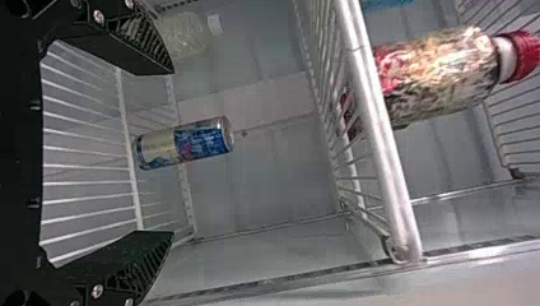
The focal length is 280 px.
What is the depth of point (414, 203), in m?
0.46
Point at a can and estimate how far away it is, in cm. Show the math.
Pixel: (198, 140)
Edge pixels: (179, 126), (187, 161)
Apparent size = √((187 − 179)² + (161 − 126)²) = 36 px
Physical size ≈ 4.9 cm
Depth = focal length × physical size / apparent size = 280 × 4.9 / 36 = 38.1 cm
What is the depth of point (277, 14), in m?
0.56
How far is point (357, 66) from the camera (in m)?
0.17
